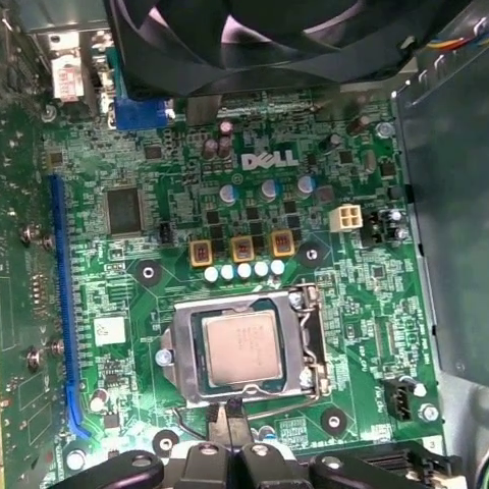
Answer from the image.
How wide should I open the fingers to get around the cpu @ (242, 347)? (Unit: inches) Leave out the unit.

1.2

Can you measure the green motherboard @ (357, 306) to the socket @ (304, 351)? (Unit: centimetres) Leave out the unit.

3.3

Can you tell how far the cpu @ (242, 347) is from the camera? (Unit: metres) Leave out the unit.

0.175

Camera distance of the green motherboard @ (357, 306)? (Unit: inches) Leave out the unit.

7.3

